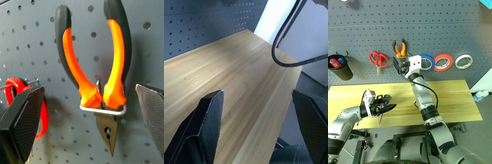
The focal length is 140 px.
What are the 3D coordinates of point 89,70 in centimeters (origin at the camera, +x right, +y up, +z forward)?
(0.8, 1.3, 14.7)

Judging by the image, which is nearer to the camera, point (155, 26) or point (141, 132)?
point (155, 26)

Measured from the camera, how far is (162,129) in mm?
75

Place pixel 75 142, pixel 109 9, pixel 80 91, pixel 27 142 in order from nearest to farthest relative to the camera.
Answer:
1. pixel 27 142
2. pixel 109 9
3. pixel 80 91
4. pixel 75 142

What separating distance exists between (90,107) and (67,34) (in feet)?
0.219

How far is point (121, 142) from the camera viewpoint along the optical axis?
0.160 meters

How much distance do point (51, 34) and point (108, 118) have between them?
11.1cm

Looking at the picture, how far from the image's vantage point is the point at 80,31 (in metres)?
0.137

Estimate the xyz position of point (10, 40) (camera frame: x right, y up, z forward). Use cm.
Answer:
(-10.2, 5.9, 18.6)

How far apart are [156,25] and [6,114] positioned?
0.121 m

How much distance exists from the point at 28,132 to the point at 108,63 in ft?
0.318

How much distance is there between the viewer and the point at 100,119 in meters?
0.135

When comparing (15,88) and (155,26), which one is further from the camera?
(15,88)

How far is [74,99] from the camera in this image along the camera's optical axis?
0.171 m

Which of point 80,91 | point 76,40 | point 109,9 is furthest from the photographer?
point 76,40

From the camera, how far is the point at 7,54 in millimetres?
199

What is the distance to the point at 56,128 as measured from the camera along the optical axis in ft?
0.678

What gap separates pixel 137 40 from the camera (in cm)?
11.6

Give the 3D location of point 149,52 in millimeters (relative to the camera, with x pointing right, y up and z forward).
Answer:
(57, 25, 115)

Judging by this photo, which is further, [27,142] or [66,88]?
[66,88]

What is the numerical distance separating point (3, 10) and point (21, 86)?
0.342 ft

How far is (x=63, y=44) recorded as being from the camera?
10.1cm
